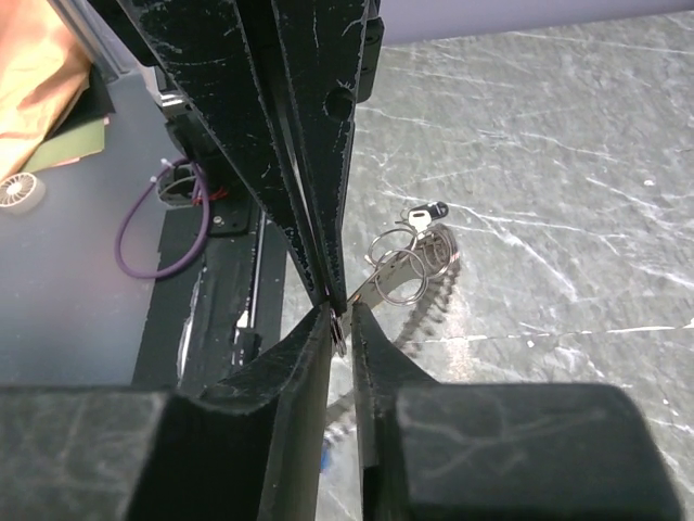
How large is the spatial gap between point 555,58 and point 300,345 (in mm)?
688

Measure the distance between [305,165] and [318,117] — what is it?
0.047ft

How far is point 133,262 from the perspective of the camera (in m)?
0.523

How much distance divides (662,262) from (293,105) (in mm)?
482

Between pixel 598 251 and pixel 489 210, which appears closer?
pixel 598 251

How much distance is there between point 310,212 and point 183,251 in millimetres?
436

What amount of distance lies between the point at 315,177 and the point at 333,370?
33.6cm

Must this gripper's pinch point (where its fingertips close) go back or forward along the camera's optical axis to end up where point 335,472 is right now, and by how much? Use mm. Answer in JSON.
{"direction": "forward", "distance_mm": 232}

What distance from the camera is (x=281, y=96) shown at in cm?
10.7

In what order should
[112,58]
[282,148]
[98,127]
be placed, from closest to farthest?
[282,148], [98,127], [112,58]

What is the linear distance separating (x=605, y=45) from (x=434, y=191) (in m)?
0.379

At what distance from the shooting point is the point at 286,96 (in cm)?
10.7

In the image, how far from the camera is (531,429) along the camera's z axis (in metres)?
0.032

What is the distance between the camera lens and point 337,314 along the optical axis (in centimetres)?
15.9

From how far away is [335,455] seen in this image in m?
0.389

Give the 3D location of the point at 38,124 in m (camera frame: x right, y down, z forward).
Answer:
(-0.492, -0.208, 0.655)

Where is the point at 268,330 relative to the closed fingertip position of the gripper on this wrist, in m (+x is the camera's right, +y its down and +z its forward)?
(-0.089, 0.060, 0.313)

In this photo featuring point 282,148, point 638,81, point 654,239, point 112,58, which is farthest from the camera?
point 112,58

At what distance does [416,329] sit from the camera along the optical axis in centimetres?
44.1

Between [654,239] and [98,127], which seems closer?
[654,239]

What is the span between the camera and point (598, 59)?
2.026ft

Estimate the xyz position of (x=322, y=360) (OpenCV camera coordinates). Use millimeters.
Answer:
(-9, 30, 123)

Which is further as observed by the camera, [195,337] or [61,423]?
[195,337]

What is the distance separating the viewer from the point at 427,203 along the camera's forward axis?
1.707ft

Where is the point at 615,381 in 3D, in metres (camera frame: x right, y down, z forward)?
(0.242, 0.115, 0.393)

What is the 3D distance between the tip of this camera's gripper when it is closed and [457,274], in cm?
34.0

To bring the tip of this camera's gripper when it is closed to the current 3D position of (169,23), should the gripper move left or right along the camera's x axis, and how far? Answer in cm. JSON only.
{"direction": "left", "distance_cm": 3.3}
